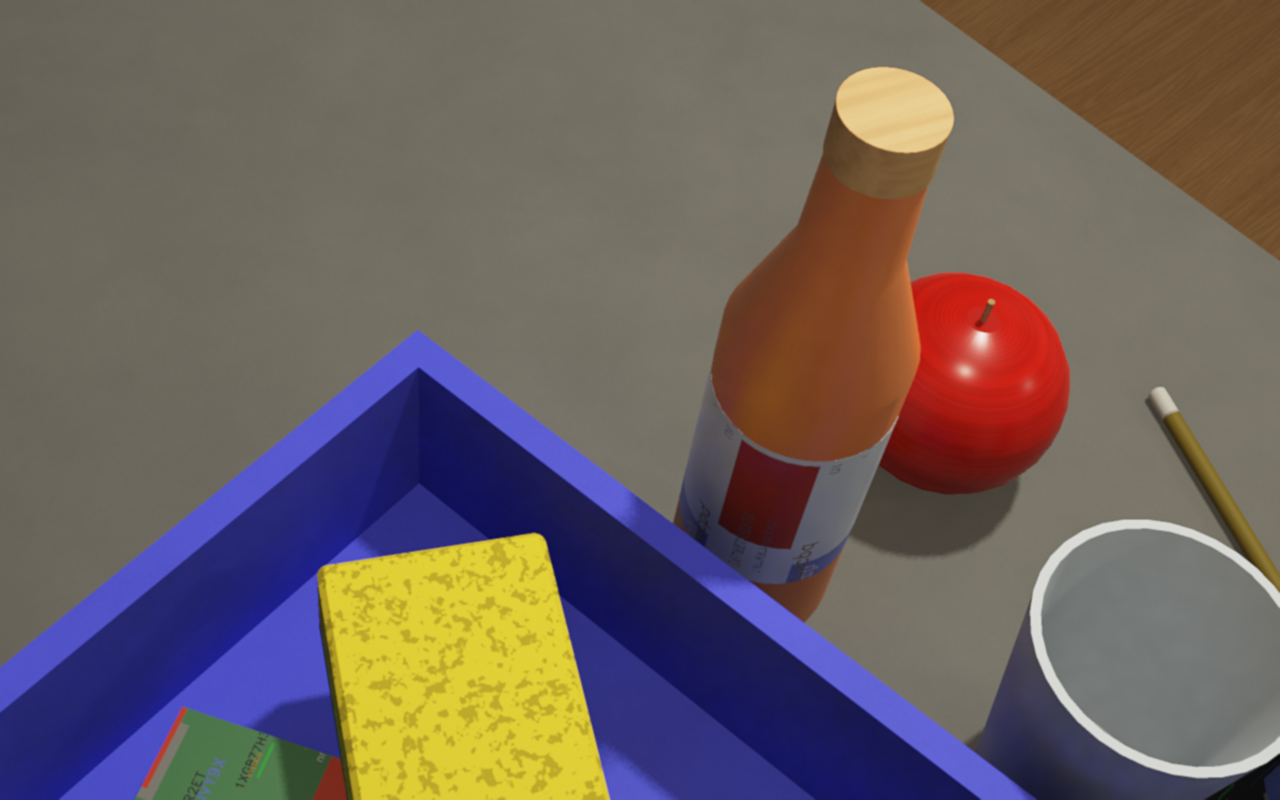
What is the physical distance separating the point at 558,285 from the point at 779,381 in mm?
216

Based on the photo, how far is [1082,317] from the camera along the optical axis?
2.239ft

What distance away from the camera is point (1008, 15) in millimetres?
1785

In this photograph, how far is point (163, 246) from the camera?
2.136ft

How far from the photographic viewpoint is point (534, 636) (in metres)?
0.484

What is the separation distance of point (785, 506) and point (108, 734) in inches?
8.92

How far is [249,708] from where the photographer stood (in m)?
0.538

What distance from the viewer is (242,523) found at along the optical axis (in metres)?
0.503

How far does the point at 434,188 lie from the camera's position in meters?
0.685

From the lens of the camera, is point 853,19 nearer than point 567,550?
No

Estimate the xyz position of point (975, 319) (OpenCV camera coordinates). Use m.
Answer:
(0.119, -0.029, 0.574)

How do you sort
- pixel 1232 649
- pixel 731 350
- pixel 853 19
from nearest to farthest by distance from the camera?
pixel 731 350 → pixel 1232 649 → pixel 853 19

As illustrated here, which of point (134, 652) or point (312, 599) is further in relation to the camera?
point (312, 599)

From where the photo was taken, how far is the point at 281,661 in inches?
21.62

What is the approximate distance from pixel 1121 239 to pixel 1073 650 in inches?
9.34

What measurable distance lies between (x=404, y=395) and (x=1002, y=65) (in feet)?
1.224

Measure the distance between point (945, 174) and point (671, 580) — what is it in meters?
0.291

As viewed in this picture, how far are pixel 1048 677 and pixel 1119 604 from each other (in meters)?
0.075

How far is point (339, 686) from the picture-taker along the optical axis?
46.7cm

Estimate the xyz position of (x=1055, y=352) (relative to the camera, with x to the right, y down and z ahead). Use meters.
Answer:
(0.149, -0.017, 0.582)

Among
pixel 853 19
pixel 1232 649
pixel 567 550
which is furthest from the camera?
pixel 853 19

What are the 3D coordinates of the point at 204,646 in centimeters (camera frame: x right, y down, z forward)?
(-14.3, 8.1, 53.3)
